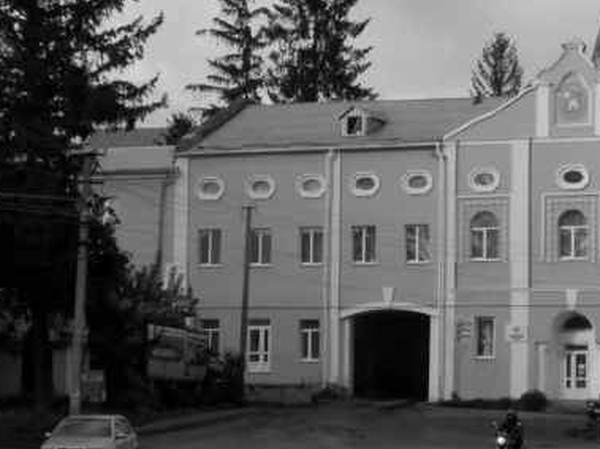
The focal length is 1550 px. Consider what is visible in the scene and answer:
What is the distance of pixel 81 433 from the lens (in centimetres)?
3408

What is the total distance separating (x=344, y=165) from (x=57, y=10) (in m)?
19.4

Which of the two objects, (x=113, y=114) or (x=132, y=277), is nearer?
(x=113, y=114)

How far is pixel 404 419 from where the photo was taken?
55.0 meters

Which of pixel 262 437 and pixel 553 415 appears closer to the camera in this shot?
pixel 262 437

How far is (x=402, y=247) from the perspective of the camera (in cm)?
6258

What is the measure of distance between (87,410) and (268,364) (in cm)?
1459

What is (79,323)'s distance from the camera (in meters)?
43.5

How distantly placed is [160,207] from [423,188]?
11.6 m

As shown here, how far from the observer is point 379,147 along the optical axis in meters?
63.0

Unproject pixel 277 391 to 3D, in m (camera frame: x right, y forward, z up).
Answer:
(-0.88, 62.15, -6.66)

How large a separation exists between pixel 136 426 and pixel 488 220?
18.6 metres

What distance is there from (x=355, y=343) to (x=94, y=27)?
21.1m

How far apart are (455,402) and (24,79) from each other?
22.3 meters

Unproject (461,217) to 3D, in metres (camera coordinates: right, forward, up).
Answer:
(6.43, 61.72, 0.28)

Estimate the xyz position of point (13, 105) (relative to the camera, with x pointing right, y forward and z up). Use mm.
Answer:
(-8593, 46742, 3587)

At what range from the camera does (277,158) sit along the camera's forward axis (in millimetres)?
64807

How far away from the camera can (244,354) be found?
60548 mm

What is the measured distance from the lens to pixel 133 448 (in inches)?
1399

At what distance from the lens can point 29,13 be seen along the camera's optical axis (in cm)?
4701

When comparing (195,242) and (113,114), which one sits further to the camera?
(195,242)
